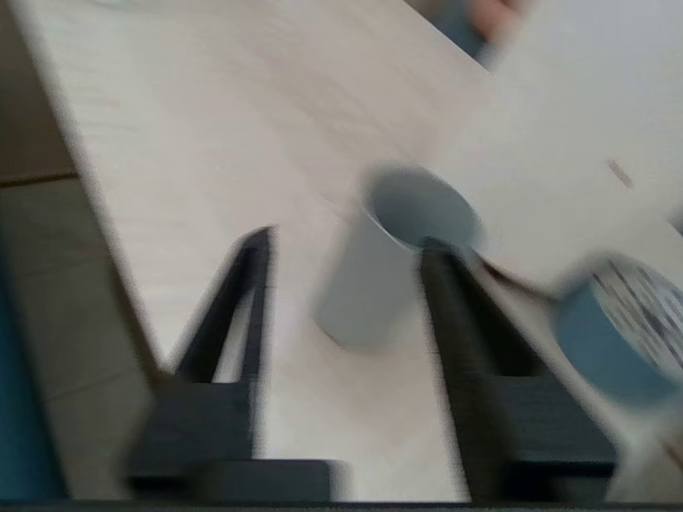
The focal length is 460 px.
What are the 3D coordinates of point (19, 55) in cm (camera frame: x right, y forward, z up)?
(-78.9, 107.3, 49.2)

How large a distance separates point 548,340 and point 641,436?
96mm

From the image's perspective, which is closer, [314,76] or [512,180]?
[512,180]

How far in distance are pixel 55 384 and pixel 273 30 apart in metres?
0.905

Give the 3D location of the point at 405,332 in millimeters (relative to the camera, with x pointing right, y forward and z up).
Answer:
(50, 372, -60)

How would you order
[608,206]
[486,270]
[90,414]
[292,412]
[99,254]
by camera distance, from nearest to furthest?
[292,412], [608,206], [486,270], [90,414], [99,254]

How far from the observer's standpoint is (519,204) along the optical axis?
39.4cm

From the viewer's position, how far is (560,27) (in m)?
0.346

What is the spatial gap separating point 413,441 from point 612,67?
0.280 m

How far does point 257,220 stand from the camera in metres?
0.398

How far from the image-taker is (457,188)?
0.442 meters

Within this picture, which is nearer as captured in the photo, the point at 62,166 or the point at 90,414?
the point at 90,414

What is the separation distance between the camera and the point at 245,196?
1.354 feet

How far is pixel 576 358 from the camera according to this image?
1.323ft

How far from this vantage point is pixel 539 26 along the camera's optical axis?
36.3 cm

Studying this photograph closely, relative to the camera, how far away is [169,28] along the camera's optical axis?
0.584 m

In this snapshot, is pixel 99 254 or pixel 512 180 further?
pixel 99 254

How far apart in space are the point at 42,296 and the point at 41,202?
1.119ft

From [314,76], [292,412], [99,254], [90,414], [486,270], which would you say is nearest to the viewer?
[292,412]

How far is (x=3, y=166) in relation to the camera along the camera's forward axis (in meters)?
1.242

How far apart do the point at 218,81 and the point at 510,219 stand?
357 mm

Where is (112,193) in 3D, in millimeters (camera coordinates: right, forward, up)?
(-185, 362, 51)

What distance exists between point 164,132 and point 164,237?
0.139 m
